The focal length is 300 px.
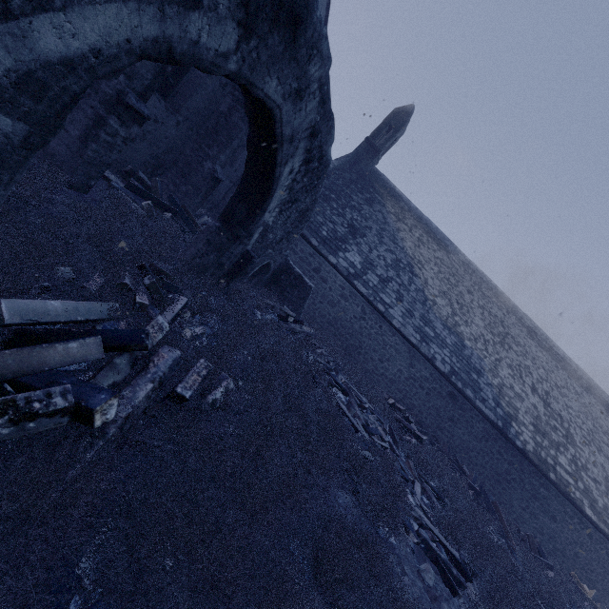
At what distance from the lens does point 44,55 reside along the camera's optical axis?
225 cm

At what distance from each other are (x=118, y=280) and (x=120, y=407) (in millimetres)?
2253

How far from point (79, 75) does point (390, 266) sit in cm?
1422

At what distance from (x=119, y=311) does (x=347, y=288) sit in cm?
1098

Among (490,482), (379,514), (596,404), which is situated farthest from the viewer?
(596,404)

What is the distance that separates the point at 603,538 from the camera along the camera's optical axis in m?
13.5

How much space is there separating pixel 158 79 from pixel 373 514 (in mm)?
9223

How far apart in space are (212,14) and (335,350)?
10.8m

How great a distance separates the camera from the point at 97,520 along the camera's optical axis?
2045 millimetres

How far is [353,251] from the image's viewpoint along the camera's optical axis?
14.6m

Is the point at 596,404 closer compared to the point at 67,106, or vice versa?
the point at 67,106

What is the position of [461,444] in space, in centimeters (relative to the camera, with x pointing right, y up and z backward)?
(716, -638, -1384)

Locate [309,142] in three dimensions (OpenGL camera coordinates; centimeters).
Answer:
(10, 319, -599)

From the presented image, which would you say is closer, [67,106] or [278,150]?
[67,106]

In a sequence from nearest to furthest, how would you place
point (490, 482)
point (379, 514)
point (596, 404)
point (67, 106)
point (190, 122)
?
1. point (67, 106)
2. point (379, 514)
3. point (190, 122)
4. point (490, 482)
5. point (596, 404)

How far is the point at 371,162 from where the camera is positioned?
1855cm

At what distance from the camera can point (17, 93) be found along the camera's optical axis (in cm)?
231

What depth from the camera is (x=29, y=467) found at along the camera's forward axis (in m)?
1.93

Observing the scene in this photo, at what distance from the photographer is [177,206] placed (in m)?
9.74

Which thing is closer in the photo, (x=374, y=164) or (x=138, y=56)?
(x=138, y=56)

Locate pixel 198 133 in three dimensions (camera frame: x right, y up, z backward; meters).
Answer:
(-3.49, 5.62, -10.02)

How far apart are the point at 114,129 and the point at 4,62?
4.59m

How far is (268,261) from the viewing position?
9867mm
